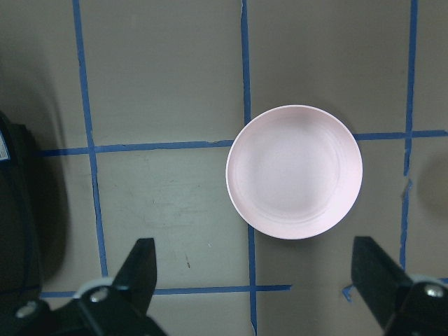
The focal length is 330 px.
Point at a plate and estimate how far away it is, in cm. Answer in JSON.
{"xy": [295, 166], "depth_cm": 49.8}
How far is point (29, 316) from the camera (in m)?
0.089
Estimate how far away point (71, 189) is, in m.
0.511
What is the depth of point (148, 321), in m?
0.080
